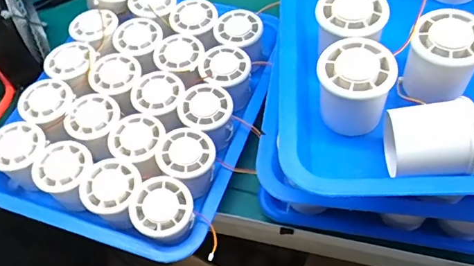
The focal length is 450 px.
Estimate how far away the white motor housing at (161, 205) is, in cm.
42.7
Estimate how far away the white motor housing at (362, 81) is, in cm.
34.8
